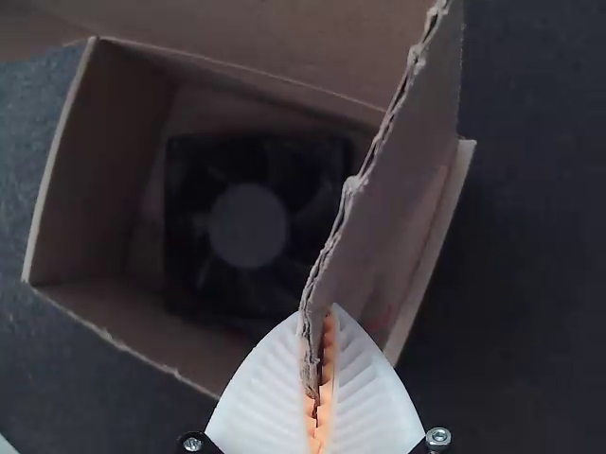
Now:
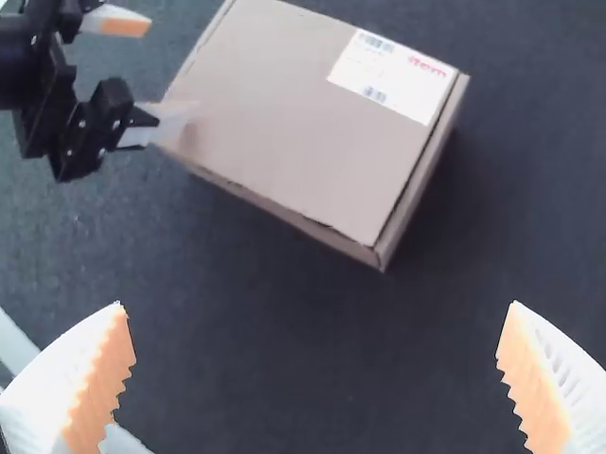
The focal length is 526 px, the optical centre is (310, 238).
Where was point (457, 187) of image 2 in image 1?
[476, 280]
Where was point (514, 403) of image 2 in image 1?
out of view
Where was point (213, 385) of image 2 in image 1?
out of view
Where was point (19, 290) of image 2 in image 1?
out of view
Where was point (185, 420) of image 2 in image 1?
out of view
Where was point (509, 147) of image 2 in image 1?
[553, 210]
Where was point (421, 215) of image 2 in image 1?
[424, 323]
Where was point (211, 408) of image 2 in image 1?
out of view
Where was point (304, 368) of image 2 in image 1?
out of view
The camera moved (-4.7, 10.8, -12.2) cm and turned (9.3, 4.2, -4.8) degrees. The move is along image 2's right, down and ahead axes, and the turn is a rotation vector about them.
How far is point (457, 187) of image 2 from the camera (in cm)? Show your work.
In image 1: (476, 280)
Lens distortion: too large to triangulate
Estimated depth: about 37.9 cm
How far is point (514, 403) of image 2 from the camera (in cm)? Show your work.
In image 1: out of view, so can't triangulate
Estimated depth: about 34.4 cm
